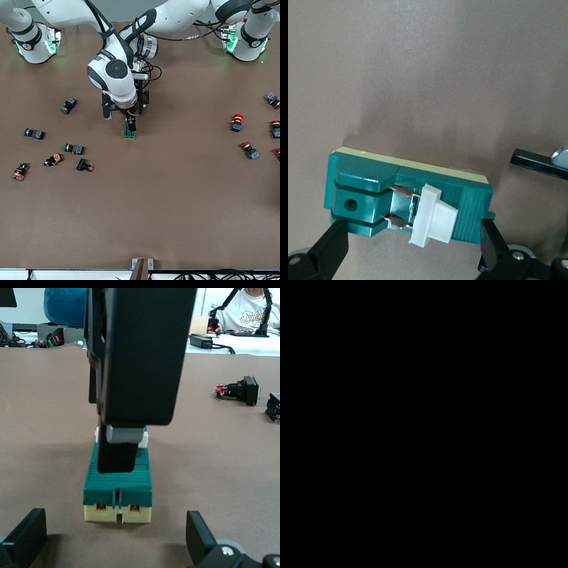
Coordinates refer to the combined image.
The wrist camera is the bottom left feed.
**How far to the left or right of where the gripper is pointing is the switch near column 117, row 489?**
0.003 meters right

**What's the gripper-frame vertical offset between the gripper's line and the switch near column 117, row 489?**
0.030 meters up

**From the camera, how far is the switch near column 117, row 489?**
0.146 meters

